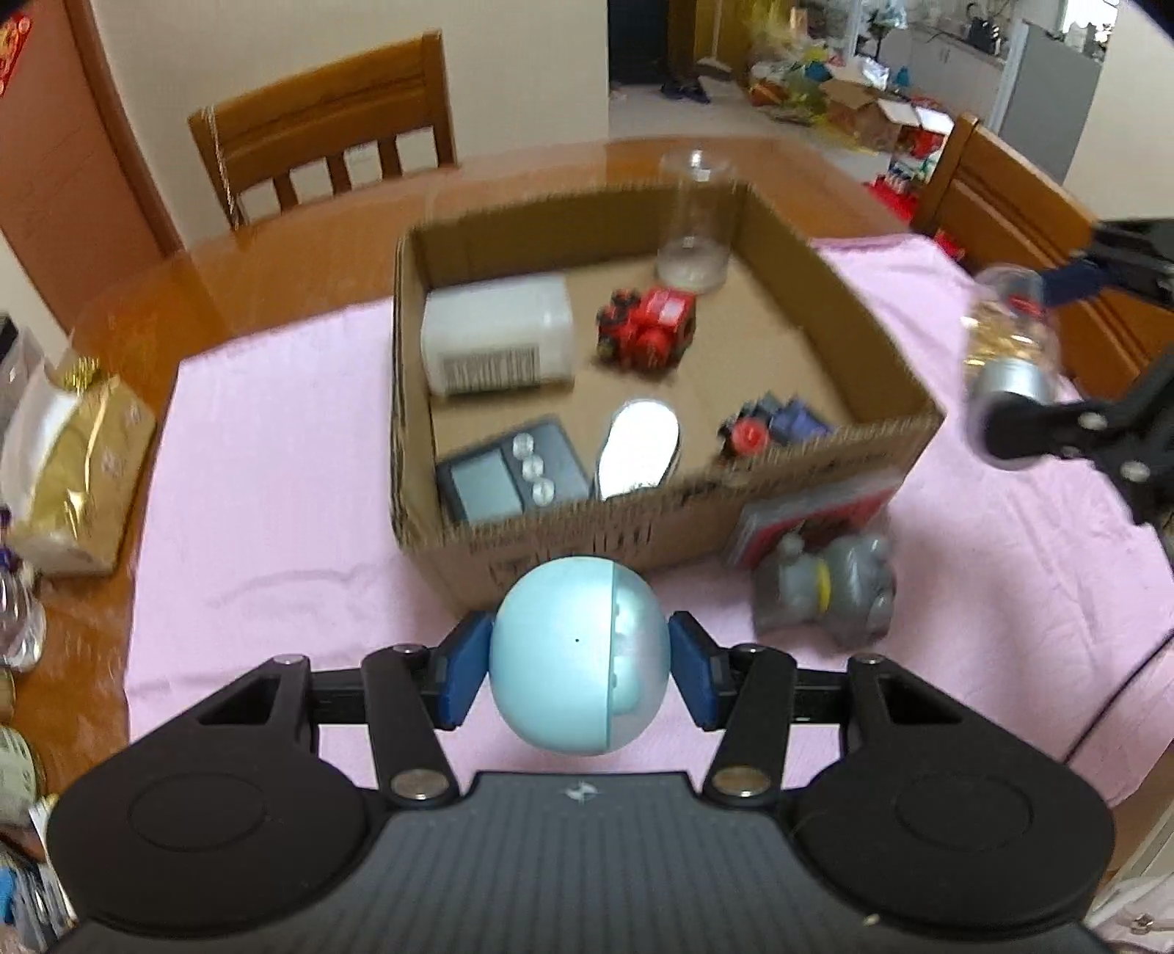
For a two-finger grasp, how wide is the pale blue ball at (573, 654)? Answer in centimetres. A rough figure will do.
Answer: 5
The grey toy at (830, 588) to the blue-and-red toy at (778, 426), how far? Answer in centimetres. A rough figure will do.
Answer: 8
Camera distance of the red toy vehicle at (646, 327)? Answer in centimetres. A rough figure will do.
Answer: 30
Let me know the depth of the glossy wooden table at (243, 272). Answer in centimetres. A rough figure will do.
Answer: 43
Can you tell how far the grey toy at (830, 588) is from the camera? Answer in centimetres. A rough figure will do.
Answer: 22
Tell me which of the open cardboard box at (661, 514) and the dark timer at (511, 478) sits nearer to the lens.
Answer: open cardboard box
